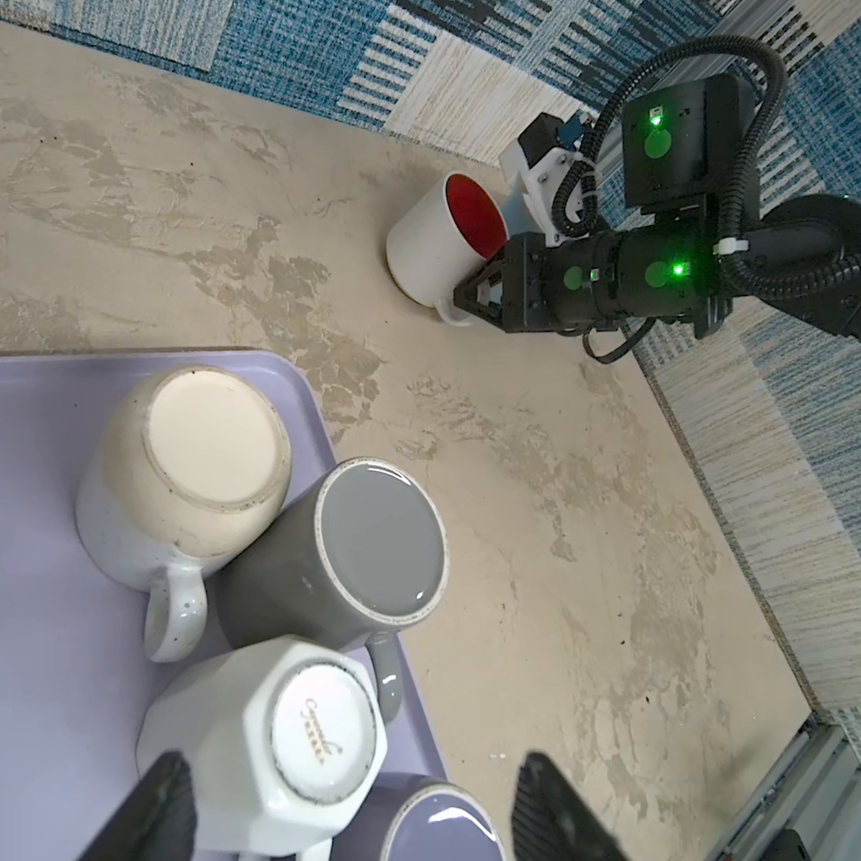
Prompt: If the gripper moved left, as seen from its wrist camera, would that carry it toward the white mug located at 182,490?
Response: yes

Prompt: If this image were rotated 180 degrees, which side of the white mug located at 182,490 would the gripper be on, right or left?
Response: left

